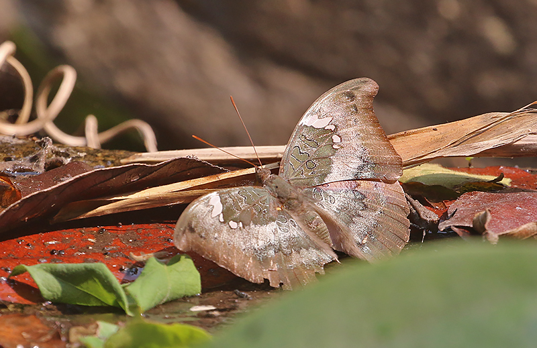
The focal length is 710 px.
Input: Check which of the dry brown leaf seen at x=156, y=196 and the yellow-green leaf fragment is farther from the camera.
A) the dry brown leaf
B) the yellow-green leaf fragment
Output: B
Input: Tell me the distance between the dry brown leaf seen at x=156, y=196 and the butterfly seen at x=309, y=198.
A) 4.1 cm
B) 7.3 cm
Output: A
